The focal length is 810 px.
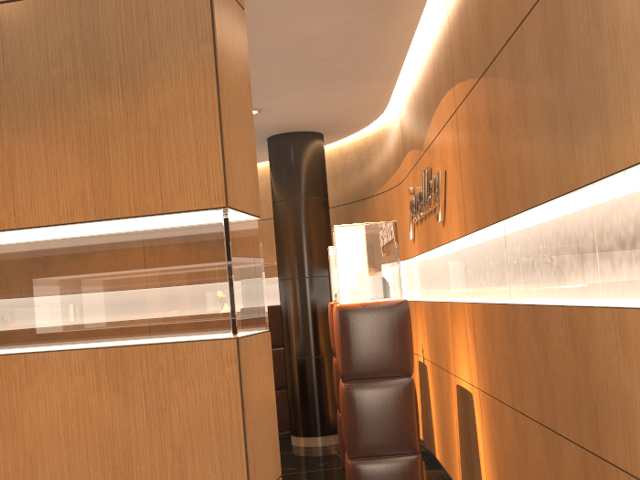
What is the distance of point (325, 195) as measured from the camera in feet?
28.6

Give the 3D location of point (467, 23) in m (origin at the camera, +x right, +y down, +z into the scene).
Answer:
(0.78, -1.15, 4.39)

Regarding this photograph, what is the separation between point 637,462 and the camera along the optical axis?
241 centimetres

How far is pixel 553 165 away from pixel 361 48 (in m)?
3.11

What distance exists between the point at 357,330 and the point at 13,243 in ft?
9.14

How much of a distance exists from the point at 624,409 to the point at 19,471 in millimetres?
1929

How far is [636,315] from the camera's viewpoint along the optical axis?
2.35 m

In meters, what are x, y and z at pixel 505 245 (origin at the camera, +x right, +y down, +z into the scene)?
(0.89, 0.03, 3.91)

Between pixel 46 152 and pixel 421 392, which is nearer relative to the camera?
pixel 46 152

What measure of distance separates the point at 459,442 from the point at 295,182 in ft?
12.4

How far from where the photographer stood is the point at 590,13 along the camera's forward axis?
257 cm

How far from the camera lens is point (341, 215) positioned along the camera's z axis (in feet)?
31.0

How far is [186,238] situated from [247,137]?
1.56 feet

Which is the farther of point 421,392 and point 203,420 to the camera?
point 421,392

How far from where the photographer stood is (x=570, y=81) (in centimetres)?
279

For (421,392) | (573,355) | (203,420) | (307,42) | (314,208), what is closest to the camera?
(203,420)

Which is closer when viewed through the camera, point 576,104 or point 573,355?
point 576,104

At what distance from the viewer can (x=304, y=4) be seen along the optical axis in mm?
4935

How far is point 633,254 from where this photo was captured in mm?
2363

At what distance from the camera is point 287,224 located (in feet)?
28.1

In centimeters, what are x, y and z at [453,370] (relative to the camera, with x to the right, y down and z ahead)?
(94, 92, 568)

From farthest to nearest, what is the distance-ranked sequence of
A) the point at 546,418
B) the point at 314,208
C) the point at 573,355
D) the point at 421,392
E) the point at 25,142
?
the point at 314,208, the point at 421,392, the point at 546,418, the point at 573,355, the point at 25,142

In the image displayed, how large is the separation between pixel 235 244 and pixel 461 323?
2964 mm
